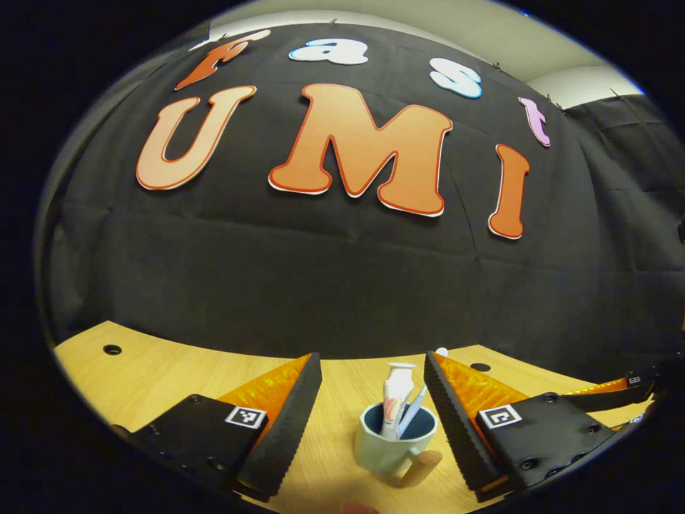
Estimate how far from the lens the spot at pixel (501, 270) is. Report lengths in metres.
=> Maybe 0.595 metres.
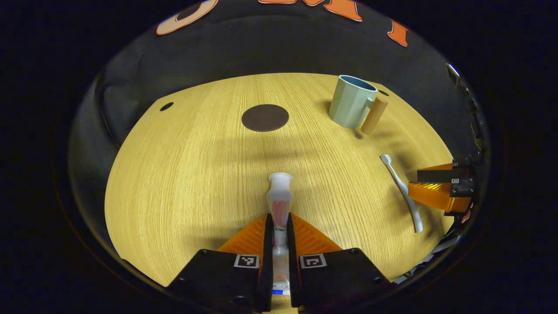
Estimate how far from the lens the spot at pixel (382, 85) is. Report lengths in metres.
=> Maybe 0.516 metres.
